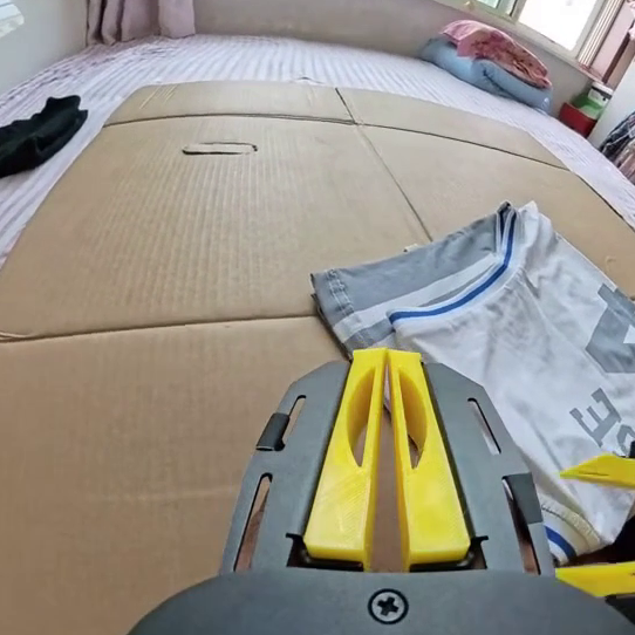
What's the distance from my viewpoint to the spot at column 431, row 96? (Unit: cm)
142.2 centimetres
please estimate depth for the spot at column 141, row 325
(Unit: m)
0.362 metres
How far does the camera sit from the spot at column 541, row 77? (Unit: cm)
189.2 centimetres
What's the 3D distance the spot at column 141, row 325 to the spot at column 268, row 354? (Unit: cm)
15.7 centimetres
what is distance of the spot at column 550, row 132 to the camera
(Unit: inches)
62.7 inches
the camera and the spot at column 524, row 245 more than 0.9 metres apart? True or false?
False
